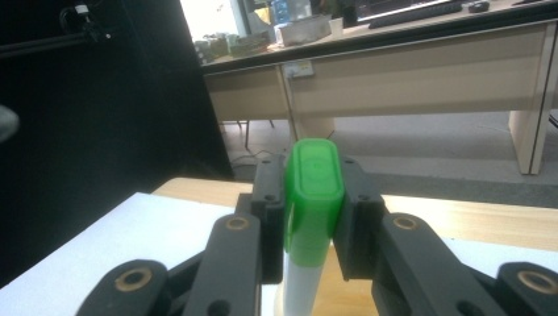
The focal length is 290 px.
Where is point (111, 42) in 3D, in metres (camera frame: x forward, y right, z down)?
(1.081, -0.637, -0.438)

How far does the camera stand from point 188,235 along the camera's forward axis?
1.450 ft

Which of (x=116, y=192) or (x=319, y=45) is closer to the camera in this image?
(x=116, y=192)

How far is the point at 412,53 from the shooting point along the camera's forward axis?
4.199 feet

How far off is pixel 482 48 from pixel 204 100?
46.51 inches

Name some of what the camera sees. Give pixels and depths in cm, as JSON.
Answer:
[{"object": "green cap", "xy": [313, 191], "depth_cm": 8.2}]

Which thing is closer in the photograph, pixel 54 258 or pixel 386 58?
pixel 54 258

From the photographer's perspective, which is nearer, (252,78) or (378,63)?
(378,63)

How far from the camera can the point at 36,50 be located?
88.8cm

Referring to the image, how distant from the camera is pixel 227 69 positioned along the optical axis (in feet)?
5.378

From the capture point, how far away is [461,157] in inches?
61.51

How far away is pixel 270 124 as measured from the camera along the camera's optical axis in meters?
2.620

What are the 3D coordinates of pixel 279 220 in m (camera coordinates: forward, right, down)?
(0.075, 0.000, 0.017)

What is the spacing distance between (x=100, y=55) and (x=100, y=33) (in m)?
0.090

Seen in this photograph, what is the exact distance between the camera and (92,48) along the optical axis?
1.031 meters

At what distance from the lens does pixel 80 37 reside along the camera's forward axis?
101.6 centimetres

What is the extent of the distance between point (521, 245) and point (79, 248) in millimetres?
629

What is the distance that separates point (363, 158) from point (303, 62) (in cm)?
70.4
